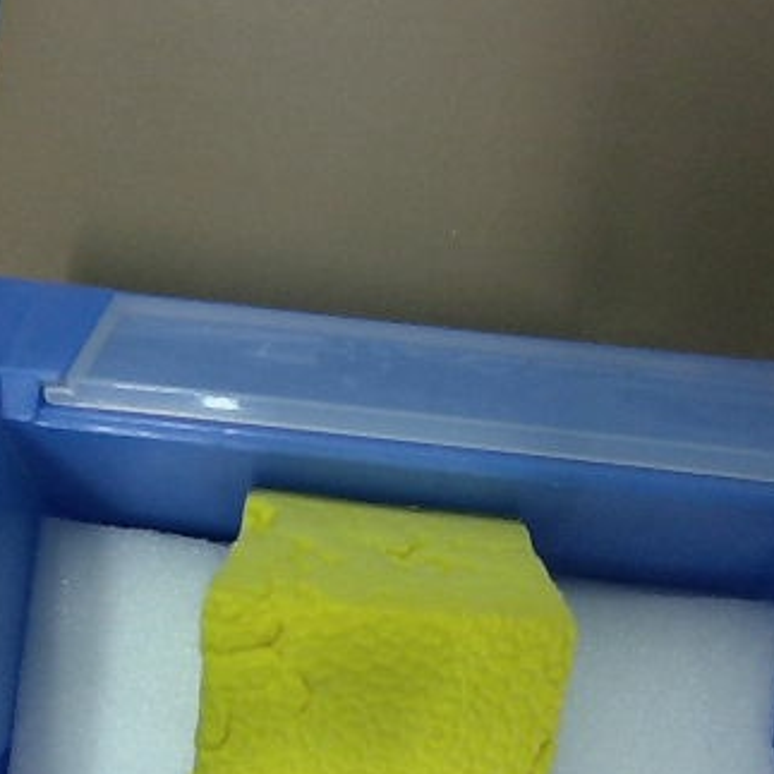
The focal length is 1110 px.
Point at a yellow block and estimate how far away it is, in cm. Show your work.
Location: (375, 753)
Edges: (200, 703), (554, 747)
Size in the image = sqrt((554 - 200)**2 + (747 - 703)**2) = 357 px
True size ~ 5.7 cm
Distance from the camera = focal length * true size / size in the image = 1110 * 5.7 / 357 = 17.7 cm
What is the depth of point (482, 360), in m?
0.23
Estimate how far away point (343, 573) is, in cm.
18.6
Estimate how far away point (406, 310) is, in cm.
28.4
